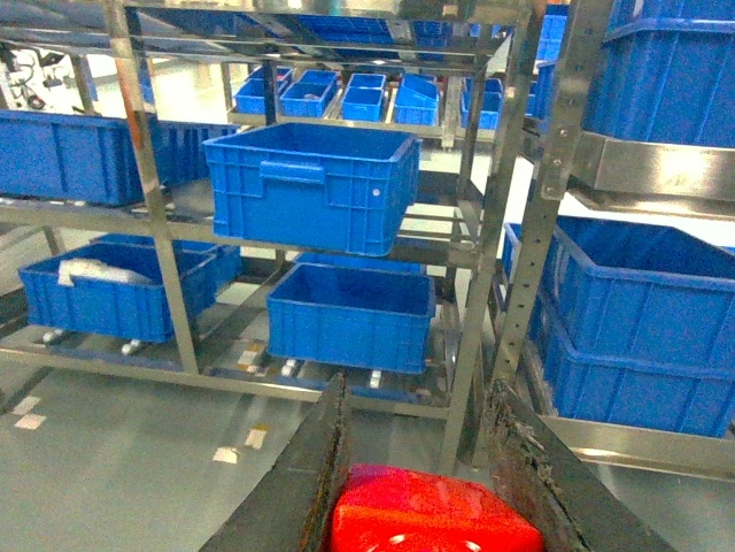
Which one is deeper in the image, point column 276, row 142 or point column 531, row 476? Answer: point column 276, row 142
Which one is deeper in the image, the red block at column 435, row 511 or point column 293, row 48? Answer: point column 293, row 48
Which one is deeper in the image, point column 579, row 441 or point column 276, row 391? Answer: point column 276, row 391
Give me the depth of point column 440, row 467. Answer: 120.1 centimetres
Range to point column 408, row 375? Answer: 123.5 centimetres
